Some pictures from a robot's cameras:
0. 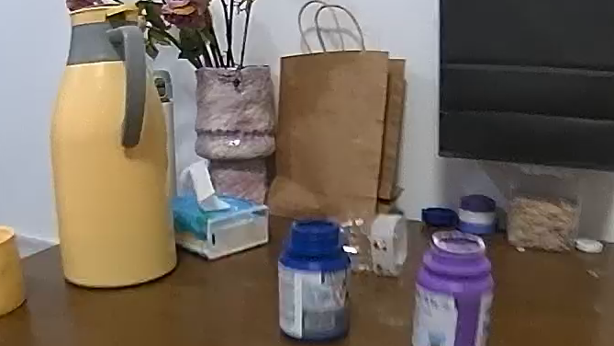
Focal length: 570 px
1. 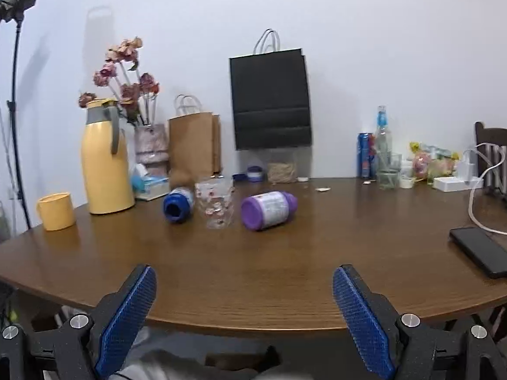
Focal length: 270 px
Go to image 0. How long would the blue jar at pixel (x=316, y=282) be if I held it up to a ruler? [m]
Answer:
I'd guess 0.106 m.
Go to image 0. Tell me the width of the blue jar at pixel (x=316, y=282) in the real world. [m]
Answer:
Something like 0.060 m.
